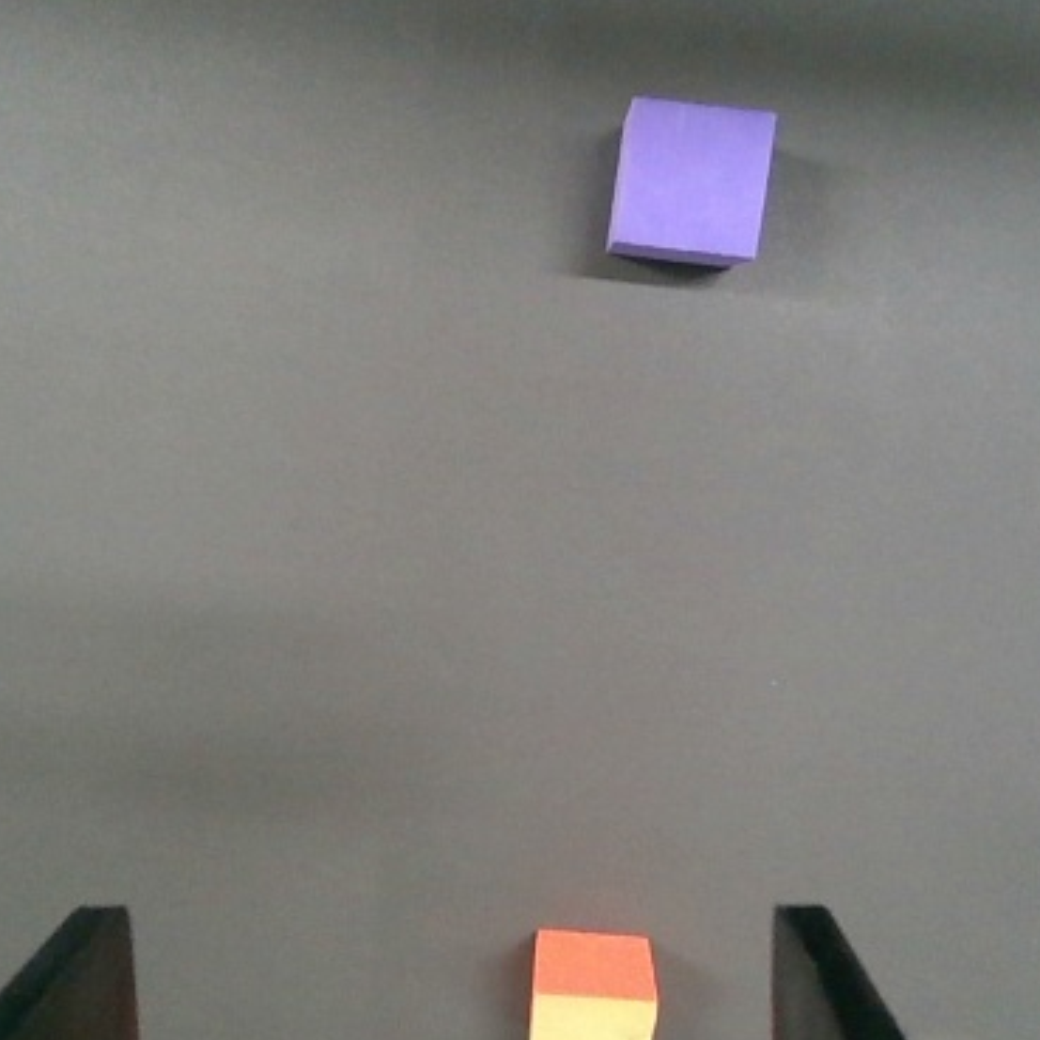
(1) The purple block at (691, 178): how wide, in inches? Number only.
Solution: 2.6
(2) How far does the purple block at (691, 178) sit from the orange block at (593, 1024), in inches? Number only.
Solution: 15.7
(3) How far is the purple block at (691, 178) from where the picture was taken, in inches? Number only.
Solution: 18.3
